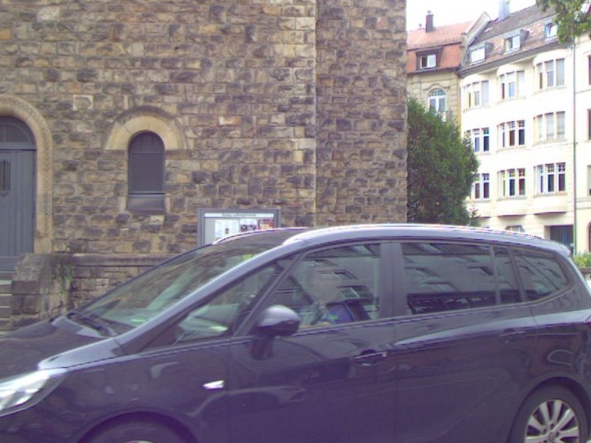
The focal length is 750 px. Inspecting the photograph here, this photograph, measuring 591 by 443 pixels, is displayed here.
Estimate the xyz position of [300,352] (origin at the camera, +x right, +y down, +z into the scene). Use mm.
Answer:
(29, 670, 3994)

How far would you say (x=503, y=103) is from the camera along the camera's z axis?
5743 cm

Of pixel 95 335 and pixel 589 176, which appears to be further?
pixel 589 176

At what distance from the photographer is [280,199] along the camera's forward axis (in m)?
13.7

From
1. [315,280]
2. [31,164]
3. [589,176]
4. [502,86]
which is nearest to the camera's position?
[315,280]

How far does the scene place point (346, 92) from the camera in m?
17.0

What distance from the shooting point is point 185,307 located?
12.8 ft

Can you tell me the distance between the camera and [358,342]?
4214 millimetres

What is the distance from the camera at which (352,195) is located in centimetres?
1694

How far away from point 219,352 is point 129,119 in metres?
10.3

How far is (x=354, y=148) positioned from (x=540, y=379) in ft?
39.8

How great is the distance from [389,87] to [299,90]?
4.03 metres

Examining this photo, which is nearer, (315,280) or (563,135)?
(315,280)

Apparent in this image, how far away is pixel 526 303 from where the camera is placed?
4.98 metres

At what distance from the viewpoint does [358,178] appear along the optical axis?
1699 cm

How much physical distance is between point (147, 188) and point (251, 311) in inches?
438

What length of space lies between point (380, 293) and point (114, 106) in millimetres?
10059

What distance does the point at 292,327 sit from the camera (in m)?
4.07

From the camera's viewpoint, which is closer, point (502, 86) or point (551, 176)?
point (551, 176)

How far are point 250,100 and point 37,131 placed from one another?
12.6 feet

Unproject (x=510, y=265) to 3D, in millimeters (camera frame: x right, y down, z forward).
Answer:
(1417, 282, 4998)

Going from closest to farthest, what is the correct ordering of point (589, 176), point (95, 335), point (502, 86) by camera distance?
point (95, 335), point (589, 176), point (502, 86)

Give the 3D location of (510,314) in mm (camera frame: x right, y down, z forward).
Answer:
(1369, 571, 4823)
